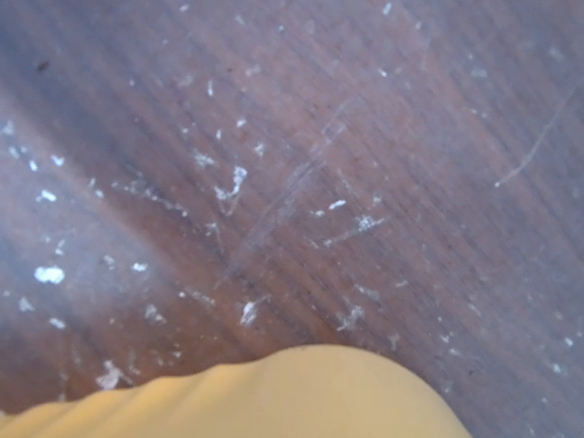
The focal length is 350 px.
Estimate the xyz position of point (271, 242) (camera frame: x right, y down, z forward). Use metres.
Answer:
(-0.005, 0.006, 0.096)

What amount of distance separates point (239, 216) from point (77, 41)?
0.194 feet

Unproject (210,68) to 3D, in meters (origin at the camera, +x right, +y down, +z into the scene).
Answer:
(-0.020, -0.036, 0.095)

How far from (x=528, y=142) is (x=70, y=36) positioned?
0.122 metres

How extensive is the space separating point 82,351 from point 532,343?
4.89 inches

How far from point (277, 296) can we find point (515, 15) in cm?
9.2

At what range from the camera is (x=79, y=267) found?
10.2 cm

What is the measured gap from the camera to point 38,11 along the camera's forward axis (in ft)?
0.327

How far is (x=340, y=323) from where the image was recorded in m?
0.094

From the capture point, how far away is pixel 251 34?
94 millimetres

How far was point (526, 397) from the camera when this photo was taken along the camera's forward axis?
0.089 metres

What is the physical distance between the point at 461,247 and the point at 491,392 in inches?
1.54

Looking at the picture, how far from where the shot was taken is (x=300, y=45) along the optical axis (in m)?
0.092

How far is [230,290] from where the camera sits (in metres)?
0.097

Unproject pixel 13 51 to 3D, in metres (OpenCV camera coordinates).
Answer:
(-0.071, -0.040, 0.101)

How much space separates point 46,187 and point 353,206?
8.2 centimetres

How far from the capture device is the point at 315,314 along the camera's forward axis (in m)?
0.095

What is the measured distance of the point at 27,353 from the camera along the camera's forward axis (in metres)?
0.105
